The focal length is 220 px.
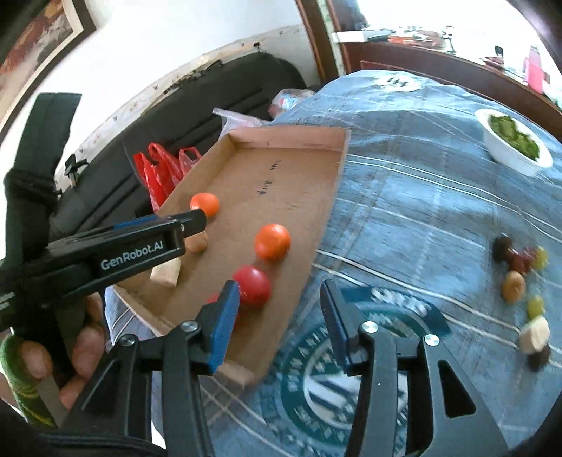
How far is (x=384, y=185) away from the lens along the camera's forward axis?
22.5cm

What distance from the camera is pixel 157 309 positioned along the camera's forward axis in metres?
0.207

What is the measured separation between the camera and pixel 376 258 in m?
0.178

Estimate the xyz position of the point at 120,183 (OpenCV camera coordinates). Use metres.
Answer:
(-0.806, -0.246, 0.871)

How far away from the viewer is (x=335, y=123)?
0.304m

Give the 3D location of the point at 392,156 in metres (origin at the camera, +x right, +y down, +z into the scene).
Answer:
(0.152, -0.100, 0.247)

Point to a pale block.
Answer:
(534, 332)

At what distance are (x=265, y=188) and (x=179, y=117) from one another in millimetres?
939

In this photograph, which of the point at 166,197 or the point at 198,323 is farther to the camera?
the point at 166,197

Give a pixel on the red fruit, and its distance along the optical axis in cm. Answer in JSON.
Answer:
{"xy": [254, 285], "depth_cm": 16.7}

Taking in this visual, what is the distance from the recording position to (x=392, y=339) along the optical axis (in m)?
0.066

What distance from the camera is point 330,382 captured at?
129 mm

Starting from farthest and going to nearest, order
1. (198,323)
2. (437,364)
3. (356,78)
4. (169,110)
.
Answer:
(169,110)
(356,78)
(198,323)
(437,364)

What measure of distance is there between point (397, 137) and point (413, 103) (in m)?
0.183

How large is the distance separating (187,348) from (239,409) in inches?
4.66

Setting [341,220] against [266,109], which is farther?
[266,109]

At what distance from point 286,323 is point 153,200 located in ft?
3.111

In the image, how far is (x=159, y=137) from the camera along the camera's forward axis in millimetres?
884

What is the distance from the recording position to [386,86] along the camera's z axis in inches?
14.98
